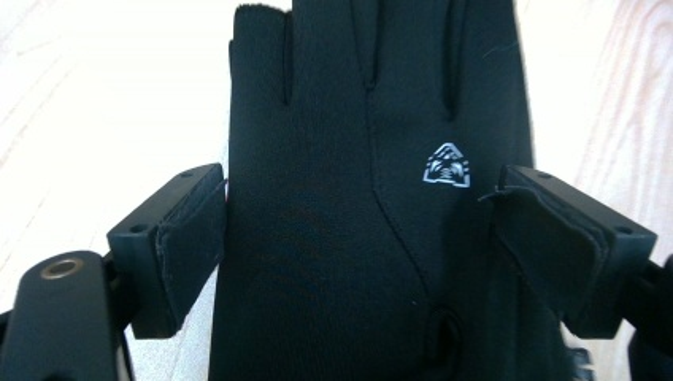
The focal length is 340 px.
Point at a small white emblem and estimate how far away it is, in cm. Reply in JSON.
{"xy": [446, 169], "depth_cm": 11.8}
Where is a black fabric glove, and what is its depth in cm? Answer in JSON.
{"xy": [372, 292], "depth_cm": 10.3}
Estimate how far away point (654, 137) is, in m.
0.140
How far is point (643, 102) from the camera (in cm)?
14.5
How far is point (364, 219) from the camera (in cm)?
11.1
